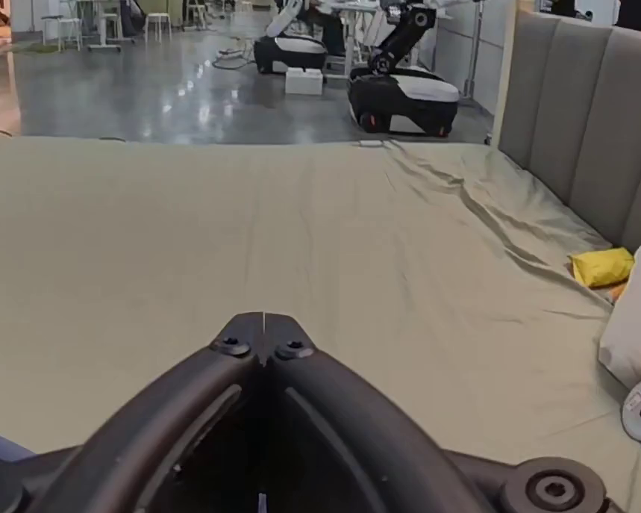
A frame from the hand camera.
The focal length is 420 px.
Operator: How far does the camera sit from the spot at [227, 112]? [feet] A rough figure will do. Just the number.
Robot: 9
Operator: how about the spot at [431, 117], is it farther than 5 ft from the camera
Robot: Yep
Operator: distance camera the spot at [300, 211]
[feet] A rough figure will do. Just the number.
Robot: 2
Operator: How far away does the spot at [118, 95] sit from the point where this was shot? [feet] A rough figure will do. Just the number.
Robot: 10
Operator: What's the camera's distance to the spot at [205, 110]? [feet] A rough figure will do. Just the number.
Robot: 9
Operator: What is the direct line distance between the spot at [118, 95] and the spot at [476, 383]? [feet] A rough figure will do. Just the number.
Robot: 11
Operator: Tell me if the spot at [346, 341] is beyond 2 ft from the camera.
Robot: Nope
